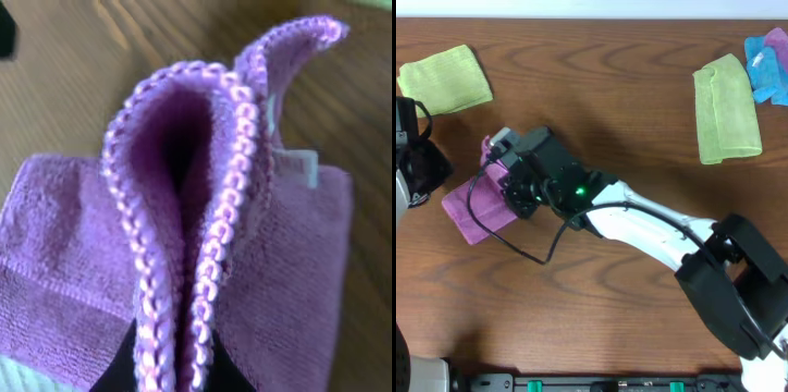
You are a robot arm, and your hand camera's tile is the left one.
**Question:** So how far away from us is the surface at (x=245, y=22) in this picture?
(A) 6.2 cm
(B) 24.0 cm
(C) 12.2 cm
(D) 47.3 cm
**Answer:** B

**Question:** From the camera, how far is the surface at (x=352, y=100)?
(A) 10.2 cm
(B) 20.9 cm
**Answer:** B

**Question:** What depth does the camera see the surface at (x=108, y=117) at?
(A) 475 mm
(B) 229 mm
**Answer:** B

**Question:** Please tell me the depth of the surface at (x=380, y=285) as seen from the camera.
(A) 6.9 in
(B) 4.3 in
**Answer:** A

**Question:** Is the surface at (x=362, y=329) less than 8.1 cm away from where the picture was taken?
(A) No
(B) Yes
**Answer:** A

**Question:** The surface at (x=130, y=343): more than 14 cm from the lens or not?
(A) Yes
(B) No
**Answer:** B

